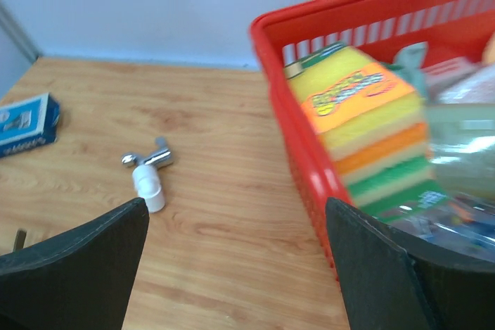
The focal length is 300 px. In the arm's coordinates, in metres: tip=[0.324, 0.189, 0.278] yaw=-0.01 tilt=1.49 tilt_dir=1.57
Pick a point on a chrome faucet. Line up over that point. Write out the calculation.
Chrome faucet: pixel (149, 160)
Spot straight below the gripper: (264, 308)
Offset right in the image ≈ -0.170 m
Offset up in the image ≈ 0.215 m
Image right, in the arm's axes = (cos(yaw), sin(yaw)) = (cos(-0.01), sin(-0.01)) = (1.000, -0.010)
Image up, in the arm's axes = (-sin(yaw), cos(yaw)) = (0.010, 1.000)
Move = offset right × image right + offset up × image up = -0.170 × (1.000, -0.010) + 0.215 × (0.010, 1.000) = (-0.168, 0.217) m
Target = tip + move = (0.324, 0.189) + (-0.168, 0.217) = (0.156, 0.406) m
Length of the move = √((-0.168)² + 0.217²) = 0.274 m
Lined up before moving (within 0.02 m)? 0.274 ≥ 0.02, so no
